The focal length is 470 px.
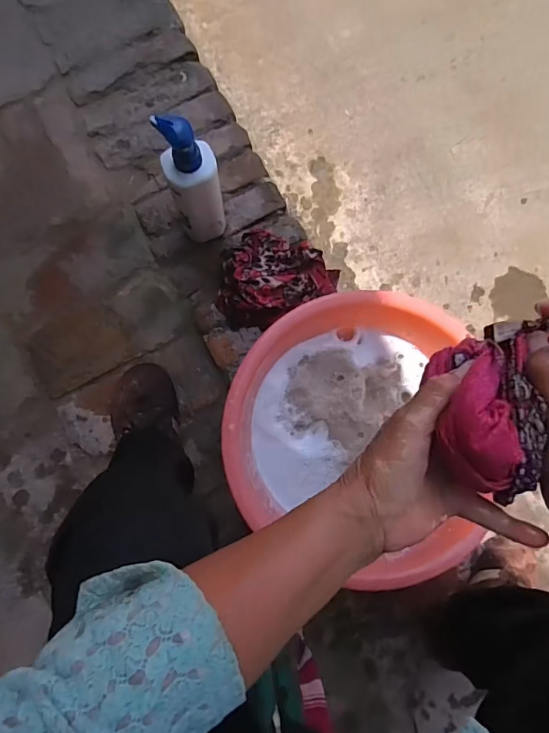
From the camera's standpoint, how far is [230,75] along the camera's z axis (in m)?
0.877

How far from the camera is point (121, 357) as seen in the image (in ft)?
2.431

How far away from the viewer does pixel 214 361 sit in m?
0.749

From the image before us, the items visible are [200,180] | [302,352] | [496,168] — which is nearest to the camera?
[200,180]

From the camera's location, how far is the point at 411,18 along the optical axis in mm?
910

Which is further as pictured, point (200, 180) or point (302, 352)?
point (302, 352)

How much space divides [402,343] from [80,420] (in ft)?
1.630

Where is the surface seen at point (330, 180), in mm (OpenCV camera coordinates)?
(102, -340, 864)

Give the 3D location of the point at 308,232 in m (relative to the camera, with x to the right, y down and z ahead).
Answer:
(0.062, -0.242, 0.852)

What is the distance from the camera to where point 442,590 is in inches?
27.63

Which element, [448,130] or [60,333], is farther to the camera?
[448,130]

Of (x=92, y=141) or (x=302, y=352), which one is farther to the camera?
(x=92, y=141)

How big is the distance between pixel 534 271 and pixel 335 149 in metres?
0.431

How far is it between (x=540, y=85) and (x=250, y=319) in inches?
29.47

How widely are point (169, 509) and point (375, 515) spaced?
34.3 cm

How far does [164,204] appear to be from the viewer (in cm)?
76.5

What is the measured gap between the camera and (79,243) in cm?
76.5

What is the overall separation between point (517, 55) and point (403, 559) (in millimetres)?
957

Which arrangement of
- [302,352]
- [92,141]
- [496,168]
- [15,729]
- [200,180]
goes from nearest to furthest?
[15,729], [200,180], [302,352], [92,141], [496,168]

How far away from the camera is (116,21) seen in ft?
2.597

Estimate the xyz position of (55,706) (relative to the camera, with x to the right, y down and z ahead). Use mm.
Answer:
(-96, 149, 206)

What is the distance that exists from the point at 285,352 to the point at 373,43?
0.656m

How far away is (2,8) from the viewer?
2.581 ft
